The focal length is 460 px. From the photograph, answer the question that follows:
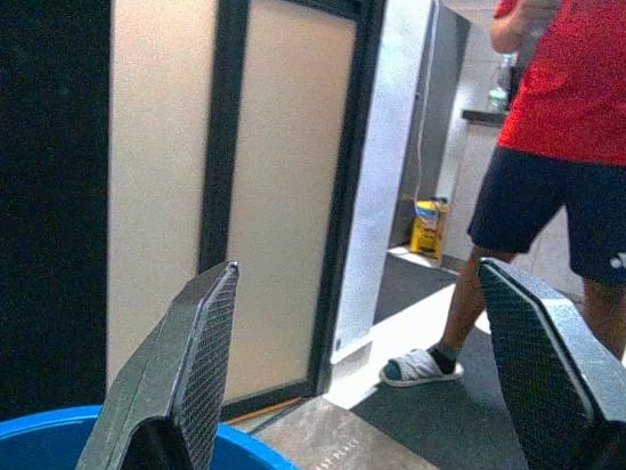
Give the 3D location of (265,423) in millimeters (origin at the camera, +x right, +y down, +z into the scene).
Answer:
(-111, 437, 1086)

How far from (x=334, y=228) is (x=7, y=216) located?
0.80m

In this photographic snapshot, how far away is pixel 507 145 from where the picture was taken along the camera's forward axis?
43.51 inches

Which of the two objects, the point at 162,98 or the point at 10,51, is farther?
the point at 162,98

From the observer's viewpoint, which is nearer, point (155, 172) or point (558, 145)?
point (155, 172)

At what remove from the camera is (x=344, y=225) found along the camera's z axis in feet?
3.61

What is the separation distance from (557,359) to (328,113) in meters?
0.97

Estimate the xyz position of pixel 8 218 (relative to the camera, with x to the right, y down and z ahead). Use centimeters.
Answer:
(-23.2, -1.3, 34.7)

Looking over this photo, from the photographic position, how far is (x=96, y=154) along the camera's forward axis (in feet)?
1.26

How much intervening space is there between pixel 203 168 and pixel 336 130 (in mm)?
333

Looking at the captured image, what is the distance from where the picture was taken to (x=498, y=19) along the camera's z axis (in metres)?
1.12

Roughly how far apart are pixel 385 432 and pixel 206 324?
113.2cm

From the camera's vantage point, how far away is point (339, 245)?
3.642 ft

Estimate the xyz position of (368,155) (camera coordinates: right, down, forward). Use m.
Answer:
(0.135, -0.191, 1.111)

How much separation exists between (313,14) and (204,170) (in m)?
0.39

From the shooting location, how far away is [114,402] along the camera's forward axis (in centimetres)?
7.1

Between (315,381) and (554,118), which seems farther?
(315,381)

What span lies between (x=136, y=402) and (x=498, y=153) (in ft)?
3.89

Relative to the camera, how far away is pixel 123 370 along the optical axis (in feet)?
0.25

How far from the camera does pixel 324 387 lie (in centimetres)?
121.3

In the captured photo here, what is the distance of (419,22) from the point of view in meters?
1.12

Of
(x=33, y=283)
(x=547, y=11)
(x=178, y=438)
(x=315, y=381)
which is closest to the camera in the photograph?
(x=178, y=438)

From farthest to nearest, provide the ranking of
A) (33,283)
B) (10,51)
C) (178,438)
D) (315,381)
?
(315,381) → (33,283) → (10,51) → (178,438)
